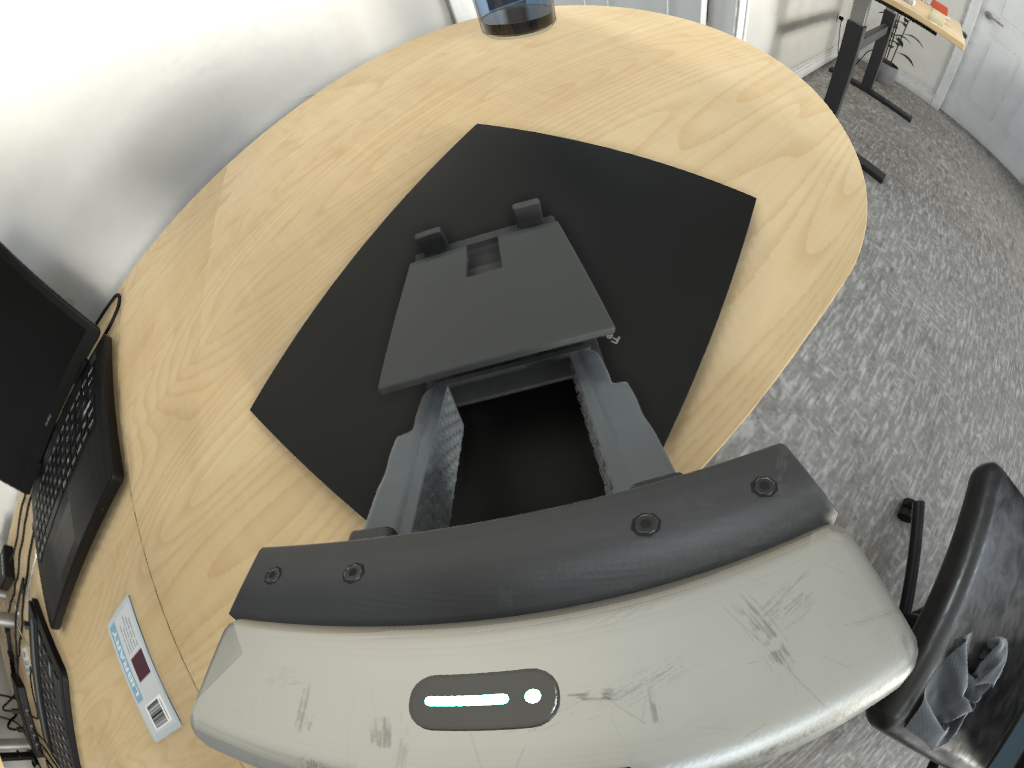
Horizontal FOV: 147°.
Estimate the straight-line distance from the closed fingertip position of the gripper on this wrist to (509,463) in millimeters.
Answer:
30

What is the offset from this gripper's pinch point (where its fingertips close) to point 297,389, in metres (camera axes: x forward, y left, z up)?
(0.042, 0.117, 0.000)

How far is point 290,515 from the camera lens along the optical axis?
185 millimetres

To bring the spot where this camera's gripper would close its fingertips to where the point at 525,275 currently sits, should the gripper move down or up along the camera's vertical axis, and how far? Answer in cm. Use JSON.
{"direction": "up", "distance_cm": 4.5}

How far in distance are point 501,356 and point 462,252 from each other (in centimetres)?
8.7

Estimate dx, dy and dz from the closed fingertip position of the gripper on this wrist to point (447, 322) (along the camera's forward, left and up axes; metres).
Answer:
(-0.011, 0.024, 0.025)

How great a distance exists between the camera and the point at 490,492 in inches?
6.15

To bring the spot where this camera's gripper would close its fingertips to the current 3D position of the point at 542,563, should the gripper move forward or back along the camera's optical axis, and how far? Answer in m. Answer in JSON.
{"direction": "back", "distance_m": 0.097}

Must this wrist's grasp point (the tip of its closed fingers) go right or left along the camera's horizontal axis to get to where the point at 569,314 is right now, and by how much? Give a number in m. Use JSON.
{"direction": "right", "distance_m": 0.018}

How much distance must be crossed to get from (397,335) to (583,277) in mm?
72

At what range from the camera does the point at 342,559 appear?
65mm

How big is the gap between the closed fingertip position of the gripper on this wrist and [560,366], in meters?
0.026

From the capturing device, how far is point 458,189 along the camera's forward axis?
0.224 m

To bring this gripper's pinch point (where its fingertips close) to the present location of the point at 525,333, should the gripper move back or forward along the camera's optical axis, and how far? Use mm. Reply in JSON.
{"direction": "back", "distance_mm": 28}

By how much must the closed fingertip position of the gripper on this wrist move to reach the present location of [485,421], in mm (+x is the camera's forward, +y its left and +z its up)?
(15, 12, -13)

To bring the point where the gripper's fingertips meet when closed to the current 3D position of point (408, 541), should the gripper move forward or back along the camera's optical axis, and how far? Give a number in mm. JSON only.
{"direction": "back", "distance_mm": 87}

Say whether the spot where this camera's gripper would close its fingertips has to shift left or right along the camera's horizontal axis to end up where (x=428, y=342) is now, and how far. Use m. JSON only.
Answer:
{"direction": "left", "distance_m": 0.030}

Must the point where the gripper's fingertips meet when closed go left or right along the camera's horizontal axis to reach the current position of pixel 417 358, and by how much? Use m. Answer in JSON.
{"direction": "left", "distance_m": 0.032}

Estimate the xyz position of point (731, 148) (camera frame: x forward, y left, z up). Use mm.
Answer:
(218, -155, 167)

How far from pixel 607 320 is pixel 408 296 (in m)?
0.090
